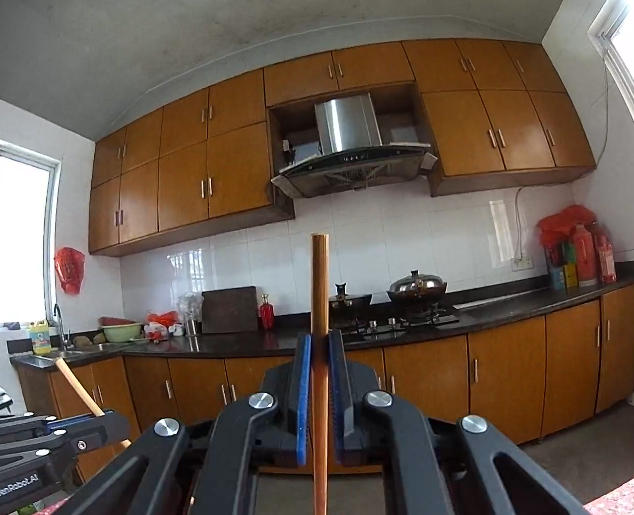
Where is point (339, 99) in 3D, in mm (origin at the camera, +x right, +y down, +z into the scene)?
(131, -957, 1679)

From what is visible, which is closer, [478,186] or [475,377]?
[475,377]

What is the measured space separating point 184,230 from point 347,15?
72.29 inches

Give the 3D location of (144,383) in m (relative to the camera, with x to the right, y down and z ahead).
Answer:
(-1.044, 0.758, 1.526)

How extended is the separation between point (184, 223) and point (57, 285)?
1143 mm

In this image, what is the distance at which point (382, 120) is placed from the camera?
194.8 cm

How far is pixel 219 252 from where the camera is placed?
6.944 feet

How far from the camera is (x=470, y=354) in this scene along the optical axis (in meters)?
1.19

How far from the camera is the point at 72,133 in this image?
181.8 centimetres

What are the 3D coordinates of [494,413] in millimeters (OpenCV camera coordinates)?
(841, 736, 1133)

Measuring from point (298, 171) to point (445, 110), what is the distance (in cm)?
91.3

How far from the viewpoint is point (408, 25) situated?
1585 mm

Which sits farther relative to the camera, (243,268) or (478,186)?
(243,268)

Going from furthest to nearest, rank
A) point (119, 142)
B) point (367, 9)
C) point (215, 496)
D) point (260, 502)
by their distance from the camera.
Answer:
point (119, 142) → point (367, 9) → point (260, 502) → point (215, 496)

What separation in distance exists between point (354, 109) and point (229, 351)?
150.5cm

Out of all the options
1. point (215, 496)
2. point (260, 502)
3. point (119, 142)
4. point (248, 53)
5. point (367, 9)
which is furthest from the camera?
point (119, 142)

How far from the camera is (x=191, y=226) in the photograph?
1.81 metres

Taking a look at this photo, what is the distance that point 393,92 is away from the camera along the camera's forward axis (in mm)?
1653

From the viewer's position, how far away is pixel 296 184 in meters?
1.72

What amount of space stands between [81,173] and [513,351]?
316.9 cm

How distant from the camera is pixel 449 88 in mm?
1488

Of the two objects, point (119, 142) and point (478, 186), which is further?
point (119, 142)

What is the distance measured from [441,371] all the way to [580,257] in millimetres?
1100
